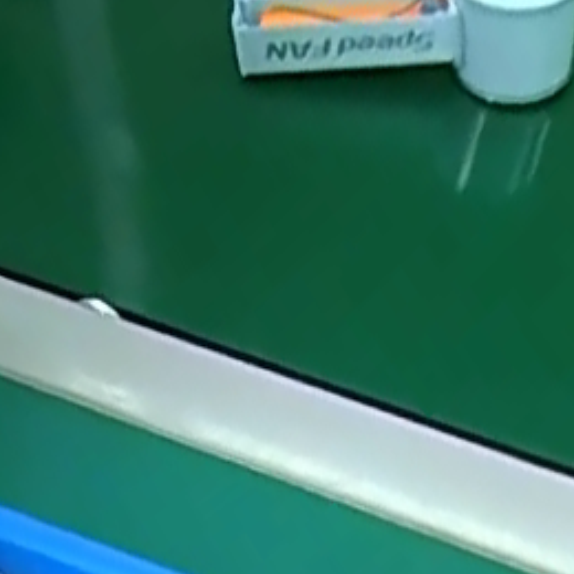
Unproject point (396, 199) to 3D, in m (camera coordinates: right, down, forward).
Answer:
(0.057, -0.045, 0.667)

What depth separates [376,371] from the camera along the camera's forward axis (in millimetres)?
776

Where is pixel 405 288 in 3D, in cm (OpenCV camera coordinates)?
(6.7, 0.1, 72.0)

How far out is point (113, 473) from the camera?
45.4 centimetres

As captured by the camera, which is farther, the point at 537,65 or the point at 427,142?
the point at 427,142

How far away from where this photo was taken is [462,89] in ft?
1.942

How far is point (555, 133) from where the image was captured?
68.6 centimetres

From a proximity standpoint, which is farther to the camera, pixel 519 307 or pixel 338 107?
pixel 519 307

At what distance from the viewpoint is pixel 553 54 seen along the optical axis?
0.562 m

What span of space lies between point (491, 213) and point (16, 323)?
0.276m

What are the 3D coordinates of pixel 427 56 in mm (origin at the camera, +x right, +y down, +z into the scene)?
(62, -102, 570)

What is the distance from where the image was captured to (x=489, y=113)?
1.981 feet

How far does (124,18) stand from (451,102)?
0.406 metres

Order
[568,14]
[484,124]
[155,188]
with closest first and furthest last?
[568,14] → [484,124] → [155,188]

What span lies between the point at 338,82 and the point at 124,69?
0.421 meters

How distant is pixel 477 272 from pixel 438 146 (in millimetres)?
110

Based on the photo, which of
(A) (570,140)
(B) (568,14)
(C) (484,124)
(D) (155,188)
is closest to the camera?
(B) (568,14)

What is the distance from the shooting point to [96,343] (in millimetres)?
494

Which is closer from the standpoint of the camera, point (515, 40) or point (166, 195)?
point (515, 40)

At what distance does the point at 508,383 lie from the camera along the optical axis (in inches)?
29.87

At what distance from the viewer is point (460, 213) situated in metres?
0.654

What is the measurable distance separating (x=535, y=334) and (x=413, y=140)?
176mm

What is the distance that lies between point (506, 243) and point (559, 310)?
0.058 metres
